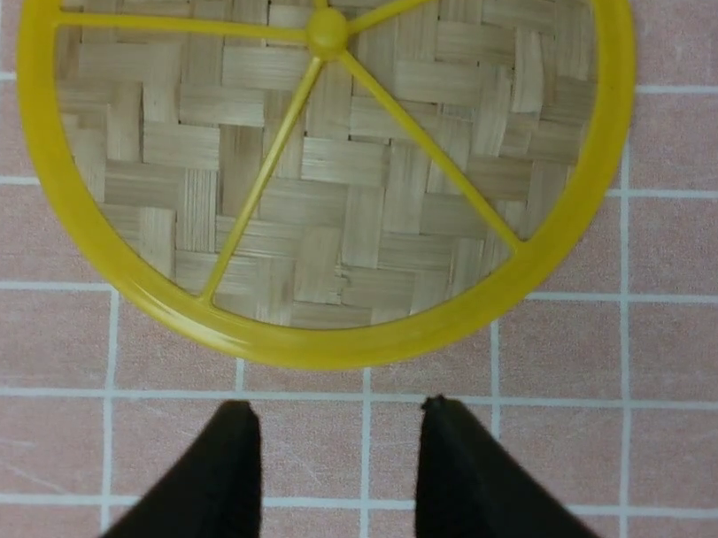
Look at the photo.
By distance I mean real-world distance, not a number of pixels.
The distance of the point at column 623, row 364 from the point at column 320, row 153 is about 13.7 centimeters.
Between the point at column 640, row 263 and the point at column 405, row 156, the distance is 10.1 centimeters.
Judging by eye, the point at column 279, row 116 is 26.6 centimeters from the camera.
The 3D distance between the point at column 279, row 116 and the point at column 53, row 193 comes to 8.4 centimeters.
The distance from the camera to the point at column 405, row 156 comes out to 27.1 centimeters.
